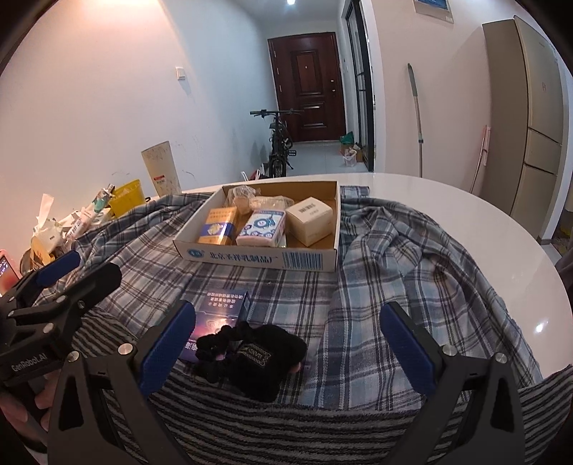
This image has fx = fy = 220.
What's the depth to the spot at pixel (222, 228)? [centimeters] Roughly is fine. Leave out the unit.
32
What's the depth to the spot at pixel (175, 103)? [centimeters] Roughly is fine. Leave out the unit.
102
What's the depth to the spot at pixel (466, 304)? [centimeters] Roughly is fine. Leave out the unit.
18
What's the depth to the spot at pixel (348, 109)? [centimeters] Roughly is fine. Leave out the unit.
315
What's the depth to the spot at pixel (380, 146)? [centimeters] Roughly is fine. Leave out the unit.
148
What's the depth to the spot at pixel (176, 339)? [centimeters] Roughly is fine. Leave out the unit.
8
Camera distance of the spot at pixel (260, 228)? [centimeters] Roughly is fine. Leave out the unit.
28
